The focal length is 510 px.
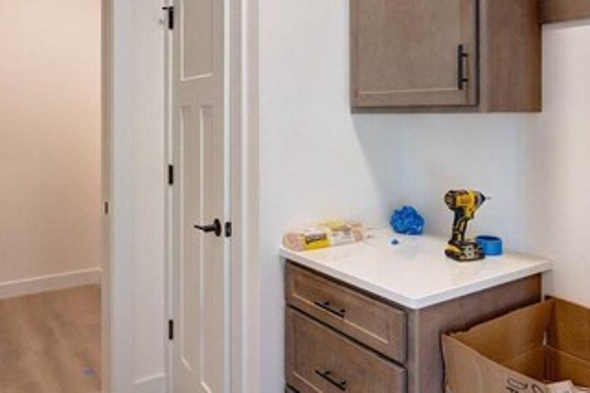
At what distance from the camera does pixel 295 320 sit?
1915mm

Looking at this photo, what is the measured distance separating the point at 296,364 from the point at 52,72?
10.4 feet

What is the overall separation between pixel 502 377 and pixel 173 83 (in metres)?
1.82

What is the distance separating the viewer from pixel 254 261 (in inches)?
75.4

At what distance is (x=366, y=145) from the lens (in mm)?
2093

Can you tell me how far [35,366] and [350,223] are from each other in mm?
2076

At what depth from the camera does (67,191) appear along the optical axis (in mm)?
4131

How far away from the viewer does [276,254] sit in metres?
1.92

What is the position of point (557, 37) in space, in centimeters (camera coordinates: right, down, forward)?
(86, -53, 164)

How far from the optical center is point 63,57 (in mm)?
3922

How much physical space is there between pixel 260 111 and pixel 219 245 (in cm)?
60

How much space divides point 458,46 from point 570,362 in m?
1.03

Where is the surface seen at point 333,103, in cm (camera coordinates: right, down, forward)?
(15, -37, 198)

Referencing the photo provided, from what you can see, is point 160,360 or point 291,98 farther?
point 160,360

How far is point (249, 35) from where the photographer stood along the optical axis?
1.81 meters

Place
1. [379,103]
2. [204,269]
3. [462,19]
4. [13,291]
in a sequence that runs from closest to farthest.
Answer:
[462,19]
[379,103]
[204,269]
[13,291]

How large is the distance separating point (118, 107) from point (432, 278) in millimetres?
1607

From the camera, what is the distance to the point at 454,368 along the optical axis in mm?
1458

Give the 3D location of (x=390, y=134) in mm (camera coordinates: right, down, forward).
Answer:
(403, -270, 2164)

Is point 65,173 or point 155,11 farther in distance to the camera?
point 65,173

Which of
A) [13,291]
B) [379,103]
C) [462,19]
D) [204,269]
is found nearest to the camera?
[462,19]

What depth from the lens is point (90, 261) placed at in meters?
4.31

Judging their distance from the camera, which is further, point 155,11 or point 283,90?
point 155,11
